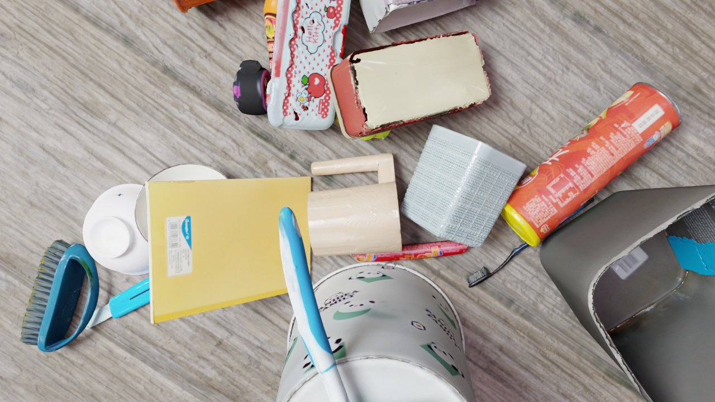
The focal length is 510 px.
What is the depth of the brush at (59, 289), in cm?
64.1
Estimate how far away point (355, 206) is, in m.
0.57
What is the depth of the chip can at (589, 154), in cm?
59.9
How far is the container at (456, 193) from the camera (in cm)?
58.7
